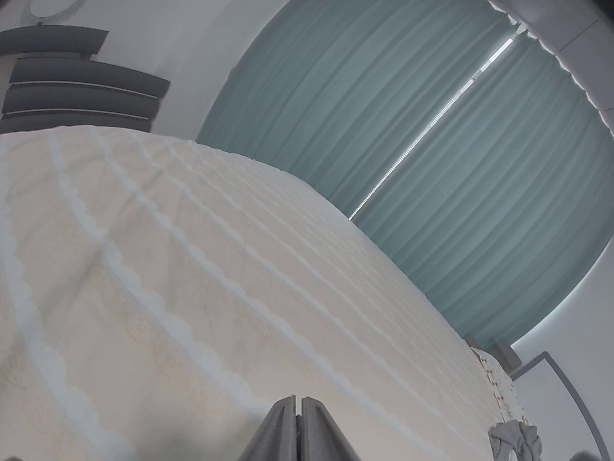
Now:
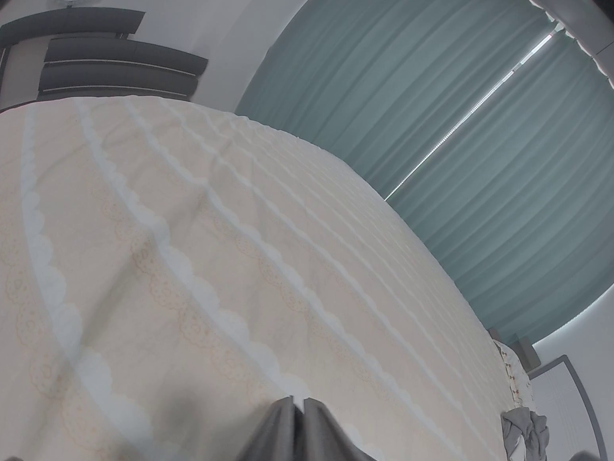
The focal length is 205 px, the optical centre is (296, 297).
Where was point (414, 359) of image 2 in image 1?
[383, 418]
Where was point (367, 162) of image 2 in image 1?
[332, 180]
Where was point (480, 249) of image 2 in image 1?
[449, 258]
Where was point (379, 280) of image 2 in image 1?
[337, 325]
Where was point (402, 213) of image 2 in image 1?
[368, 230]
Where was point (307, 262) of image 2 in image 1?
[233, 327]
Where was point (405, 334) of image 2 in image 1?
[371, 390]
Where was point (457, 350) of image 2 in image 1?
[435, 379]
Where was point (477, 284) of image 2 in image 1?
[449, 294]
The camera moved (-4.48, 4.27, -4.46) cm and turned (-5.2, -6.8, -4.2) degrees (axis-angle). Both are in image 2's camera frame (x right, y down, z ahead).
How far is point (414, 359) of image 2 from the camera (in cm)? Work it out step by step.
In image 1: (383, 418)
Lens distortion: too large to triangulate
Estimated depth: about 24.1 cm
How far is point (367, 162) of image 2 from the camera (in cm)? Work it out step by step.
In image 1: (332, 180)
Lens distortion: too large to triangulate
Estimated depth: about 126.9 cm
